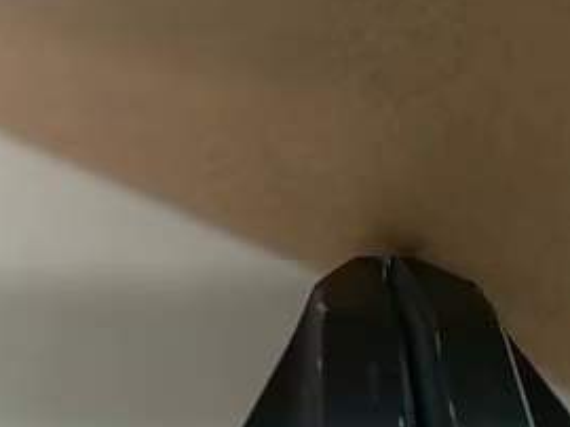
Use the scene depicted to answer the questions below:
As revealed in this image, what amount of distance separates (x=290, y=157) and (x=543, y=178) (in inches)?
1.12

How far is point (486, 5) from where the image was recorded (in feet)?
0.208

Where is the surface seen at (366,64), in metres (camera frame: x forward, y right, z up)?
(0.073, 0.007, 0.013)

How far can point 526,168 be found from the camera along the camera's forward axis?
7.4 centimetres

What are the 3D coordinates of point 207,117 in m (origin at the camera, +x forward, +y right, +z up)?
(0.093, -0.008, 0.011)

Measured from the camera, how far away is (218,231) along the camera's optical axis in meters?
0.113

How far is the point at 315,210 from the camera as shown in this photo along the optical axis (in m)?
0.098

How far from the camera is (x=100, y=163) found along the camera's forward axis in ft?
0.377

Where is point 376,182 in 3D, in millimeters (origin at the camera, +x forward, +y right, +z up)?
(87, 10, 3)

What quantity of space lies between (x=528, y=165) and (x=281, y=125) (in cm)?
2.6

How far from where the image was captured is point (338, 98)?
79 mm

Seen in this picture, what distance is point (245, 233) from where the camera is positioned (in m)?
0.111

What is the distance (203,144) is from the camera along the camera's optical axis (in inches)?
3.87

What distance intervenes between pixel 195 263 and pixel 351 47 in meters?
0.046

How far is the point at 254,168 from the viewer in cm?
9.7

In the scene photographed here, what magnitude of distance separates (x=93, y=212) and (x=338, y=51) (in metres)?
0.051
